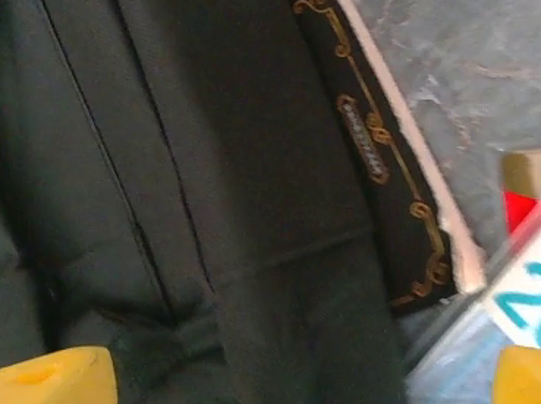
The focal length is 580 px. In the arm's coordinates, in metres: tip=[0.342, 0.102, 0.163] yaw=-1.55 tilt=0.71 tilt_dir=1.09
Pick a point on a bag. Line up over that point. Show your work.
Bag: pixel (47, 104)
Going straight down, the gripper lands at: (532, 215)
Offset right in the picture ≈ -0.146 m
Offset up in the picture ≈ 0.039 m
Picture right, in the arm's axes = (cos(yaw), sin(yaw)) = (cos(-1.55), sin(-1.55)) = (0.021, -1.000)
Picture up, in the arm's axes = (-sin(yaw), cos(yaw)) = (1.000, 0.021)
Move = offset right * picture right + offset up * picture up = -0.146 * (0.021, -1.000) + 0.039 * (1.000, 0.021) = (0.036, 0.147) m
Goal = tip + move = (0.342, 0.102) + (0.036, 0.147) = (0.378, 0.249) m
Length of the move = sqrt(0.036^2 + 0.147^2) = 0.151 m
Lined up already (within 0.02 m)? 0.151 >= 0.02, so no
